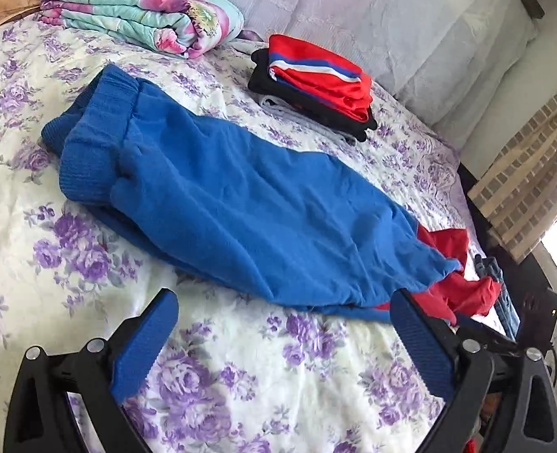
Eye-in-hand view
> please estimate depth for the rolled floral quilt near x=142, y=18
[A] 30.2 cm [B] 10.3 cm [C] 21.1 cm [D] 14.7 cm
[A]
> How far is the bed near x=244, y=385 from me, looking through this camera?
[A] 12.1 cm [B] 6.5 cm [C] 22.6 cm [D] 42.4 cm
[A]
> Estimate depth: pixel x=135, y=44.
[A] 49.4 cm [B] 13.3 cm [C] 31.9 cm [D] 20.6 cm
[C]
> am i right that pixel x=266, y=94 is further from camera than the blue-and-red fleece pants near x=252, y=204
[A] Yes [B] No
[A]
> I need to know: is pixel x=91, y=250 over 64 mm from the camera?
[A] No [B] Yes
[B]
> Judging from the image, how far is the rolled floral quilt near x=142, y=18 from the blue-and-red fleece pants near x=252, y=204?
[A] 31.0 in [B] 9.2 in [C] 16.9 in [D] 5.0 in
[C]
